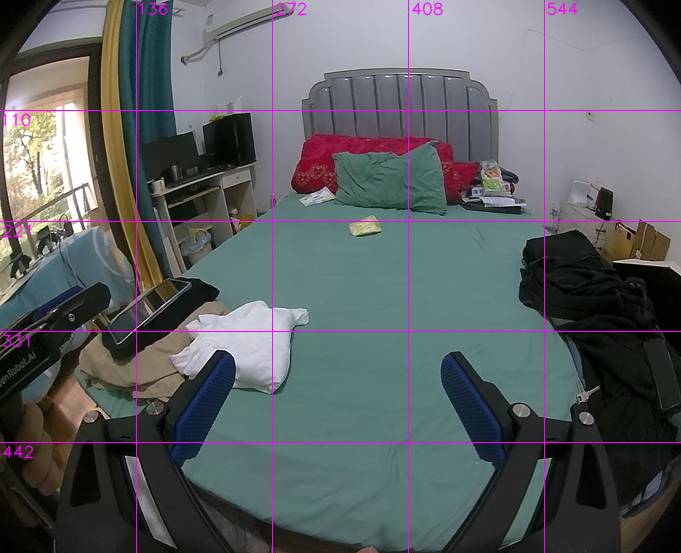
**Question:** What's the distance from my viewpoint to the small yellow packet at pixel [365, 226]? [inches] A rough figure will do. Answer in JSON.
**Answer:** {"estimate_in": 38}

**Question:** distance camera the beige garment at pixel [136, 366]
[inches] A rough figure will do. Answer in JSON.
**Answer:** {"estimate_in": 15}

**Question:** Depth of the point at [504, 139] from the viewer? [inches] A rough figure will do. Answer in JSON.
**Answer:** {"estimate_in": 56}

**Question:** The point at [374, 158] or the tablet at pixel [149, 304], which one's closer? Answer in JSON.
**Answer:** {"estimate": "tablet at pixel [149, 304]"}

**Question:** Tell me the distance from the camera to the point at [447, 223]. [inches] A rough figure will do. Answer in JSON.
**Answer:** {"estimate_in": 41}

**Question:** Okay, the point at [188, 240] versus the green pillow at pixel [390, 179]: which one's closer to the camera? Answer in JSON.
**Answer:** {"estimate": "green pillow at pixel [390, 179]"}

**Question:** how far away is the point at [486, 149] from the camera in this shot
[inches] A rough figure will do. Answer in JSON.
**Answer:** {"estimate_in": 58}

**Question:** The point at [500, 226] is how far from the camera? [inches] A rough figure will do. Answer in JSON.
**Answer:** {"estimate_in": 38}

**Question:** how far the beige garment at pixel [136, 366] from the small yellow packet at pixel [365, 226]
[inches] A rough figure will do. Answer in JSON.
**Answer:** {"estimate_in": 34}

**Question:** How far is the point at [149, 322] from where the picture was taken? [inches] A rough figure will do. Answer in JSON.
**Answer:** {"estimate_in": 18}

